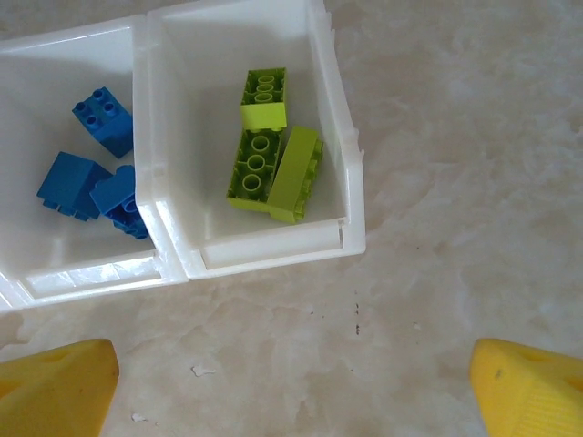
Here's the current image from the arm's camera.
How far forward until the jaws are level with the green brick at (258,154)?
Approx. 0.198 meters.

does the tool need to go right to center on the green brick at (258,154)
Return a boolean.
false

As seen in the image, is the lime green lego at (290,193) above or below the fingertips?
Above.

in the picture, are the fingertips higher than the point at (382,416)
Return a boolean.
True.

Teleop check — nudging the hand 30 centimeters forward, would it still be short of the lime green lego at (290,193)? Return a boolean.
false

